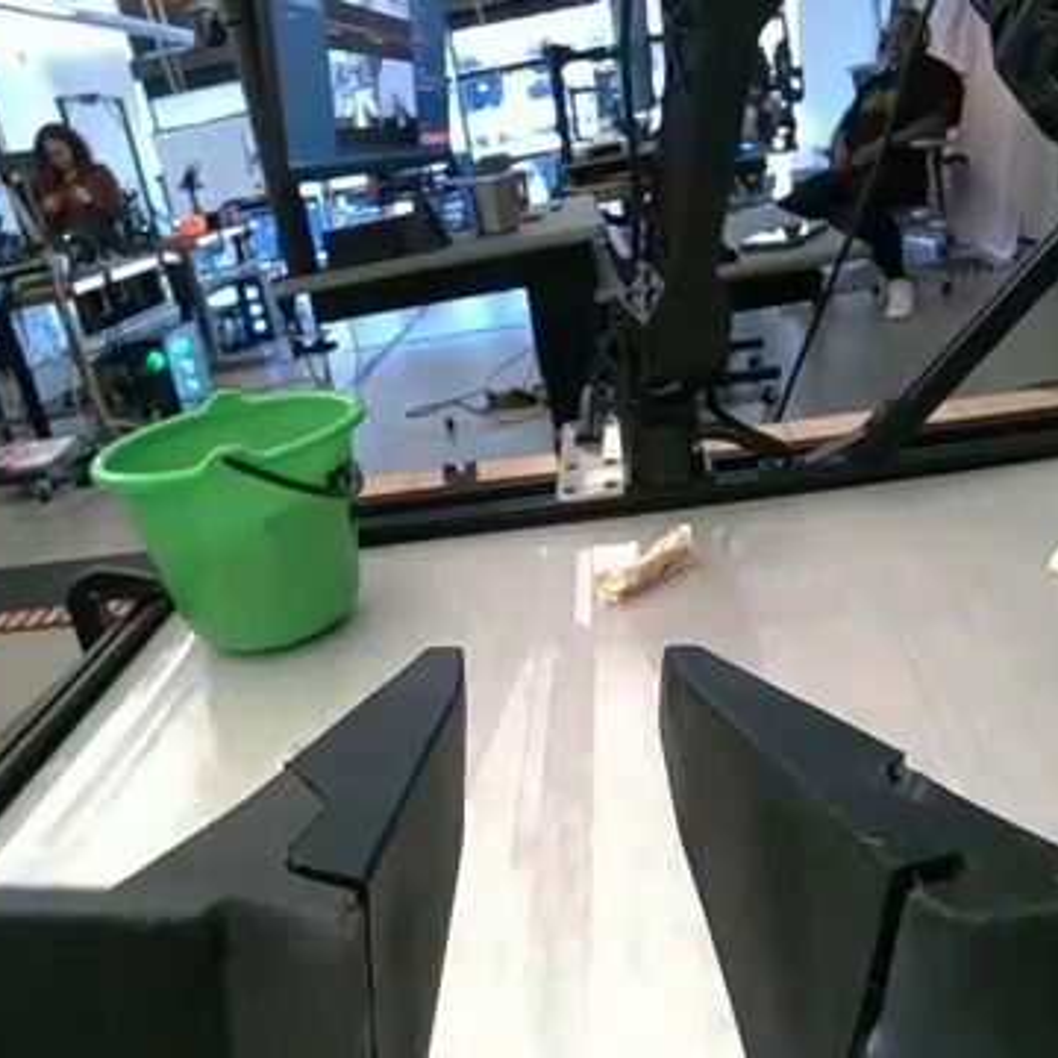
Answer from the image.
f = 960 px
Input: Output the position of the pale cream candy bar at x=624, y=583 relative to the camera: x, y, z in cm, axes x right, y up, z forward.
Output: 8.5, -2.7, 57.9
